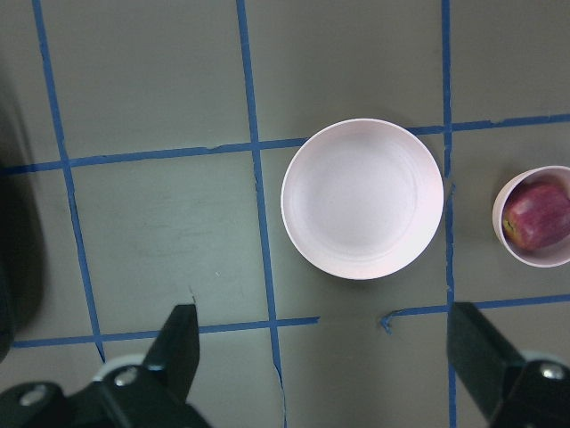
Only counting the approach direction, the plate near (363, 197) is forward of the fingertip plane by 36.9 cm.
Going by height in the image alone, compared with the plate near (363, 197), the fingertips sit lower.
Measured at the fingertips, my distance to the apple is 40.8 cm.
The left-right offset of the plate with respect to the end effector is 7.0 cm to the right.
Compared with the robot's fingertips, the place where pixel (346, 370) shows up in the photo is lower.
